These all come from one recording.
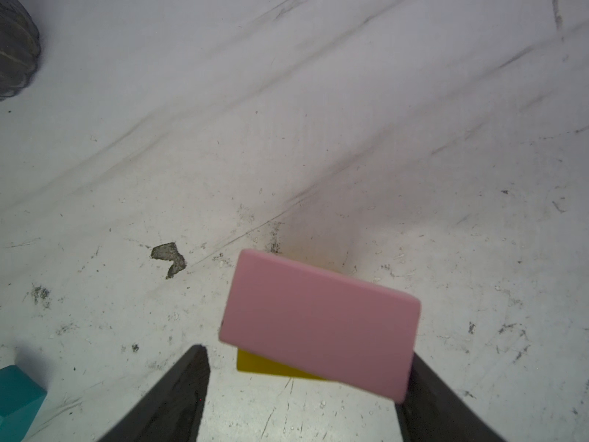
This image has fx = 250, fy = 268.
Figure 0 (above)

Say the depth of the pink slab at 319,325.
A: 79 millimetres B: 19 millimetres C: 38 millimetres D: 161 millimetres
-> A
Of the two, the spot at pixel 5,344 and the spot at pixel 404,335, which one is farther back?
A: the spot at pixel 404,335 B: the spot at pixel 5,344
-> B
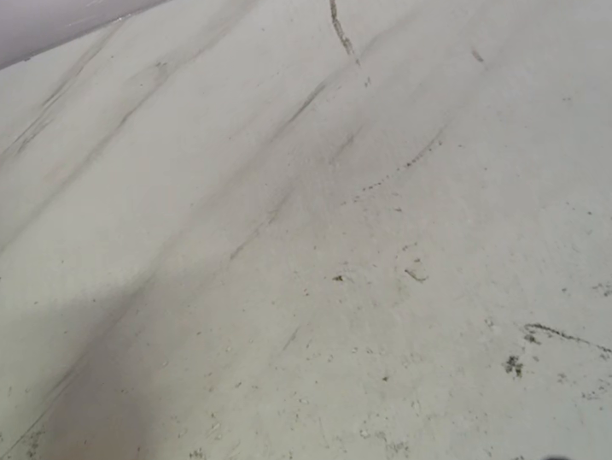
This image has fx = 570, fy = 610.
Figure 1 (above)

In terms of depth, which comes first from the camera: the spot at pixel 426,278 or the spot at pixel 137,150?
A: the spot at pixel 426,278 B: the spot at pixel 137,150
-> A
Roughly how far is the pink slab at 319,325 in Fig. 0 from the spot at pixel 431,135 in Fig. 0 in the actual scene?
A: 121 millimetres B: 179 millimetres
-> B
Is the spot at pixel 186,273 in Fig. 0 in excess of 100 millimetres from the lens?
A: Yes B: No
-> A
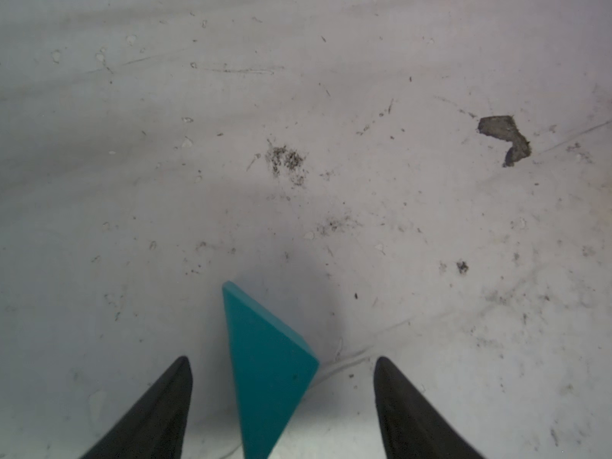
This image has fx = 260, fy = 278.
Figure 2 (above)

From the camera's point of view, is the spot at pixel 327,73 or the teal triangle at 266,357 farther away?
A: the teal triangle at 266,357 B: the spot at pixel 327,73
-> B
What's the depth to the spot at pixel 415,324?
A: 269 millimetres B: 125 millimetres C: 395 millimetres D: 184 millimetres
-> B
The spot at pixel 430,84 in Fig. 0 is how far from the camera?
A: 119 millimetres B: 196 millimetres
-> B
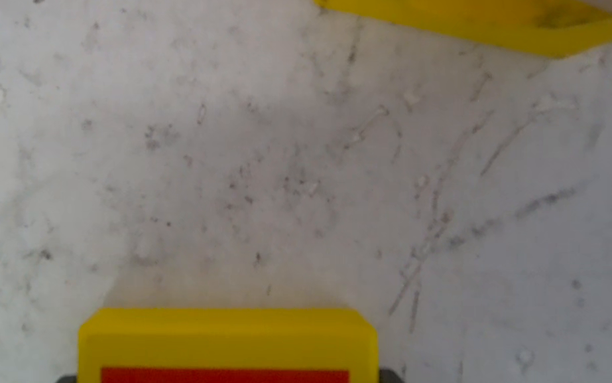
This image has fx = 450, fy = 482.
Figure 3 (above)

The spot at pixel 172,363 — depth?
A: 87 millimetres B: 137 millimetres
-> A
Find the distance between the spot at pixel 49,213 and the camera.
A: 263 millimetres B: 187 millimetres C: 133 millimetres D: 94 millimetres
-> D
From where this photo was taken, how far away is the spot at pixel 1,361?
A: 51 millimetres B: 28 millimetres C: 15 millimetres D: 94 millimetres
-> D
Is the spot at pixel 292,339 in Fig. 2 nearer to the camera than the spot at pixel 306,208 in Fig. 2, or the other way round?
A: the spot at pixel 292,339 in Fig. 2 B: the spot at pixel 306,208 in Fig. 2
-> A
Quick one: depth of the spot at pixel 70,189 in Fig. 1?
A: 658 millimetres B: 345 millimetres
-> B
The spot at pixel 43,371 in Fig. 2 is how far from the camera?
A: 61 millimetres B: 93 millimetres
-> B
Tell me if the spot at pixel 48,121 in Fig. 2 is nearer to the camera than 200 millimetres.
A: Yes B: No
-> A
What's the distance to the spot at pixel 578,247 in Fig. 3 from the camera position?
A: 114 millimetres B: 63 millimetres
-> A
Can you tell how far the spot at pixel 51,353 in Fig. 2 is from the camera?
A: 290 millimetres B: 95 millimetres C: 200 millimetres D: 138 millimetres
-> B
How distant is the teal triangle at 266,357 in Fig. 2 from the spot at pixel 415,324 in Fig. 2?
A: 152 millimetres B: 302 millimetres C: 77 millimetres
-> C
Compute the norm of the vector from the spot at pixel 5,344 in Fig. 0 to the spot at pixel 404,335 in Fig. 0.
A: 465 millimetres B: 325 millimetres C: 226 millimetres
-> B
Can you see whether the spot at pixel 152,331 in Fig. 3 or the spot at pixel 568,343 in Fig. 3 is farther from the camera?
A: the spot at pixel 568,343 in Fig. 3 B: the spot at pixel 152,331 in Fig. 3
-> A
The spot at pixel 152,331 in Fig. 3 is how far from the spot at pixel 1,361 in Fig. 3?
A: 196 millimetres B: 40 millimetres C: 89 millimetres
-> B
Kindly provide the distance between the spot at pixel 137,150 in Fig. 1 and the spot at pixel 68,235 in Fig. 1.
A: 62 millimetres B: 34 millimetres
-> A
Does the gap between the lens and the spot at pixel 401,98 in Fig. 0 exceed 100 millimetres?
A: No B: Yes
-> B
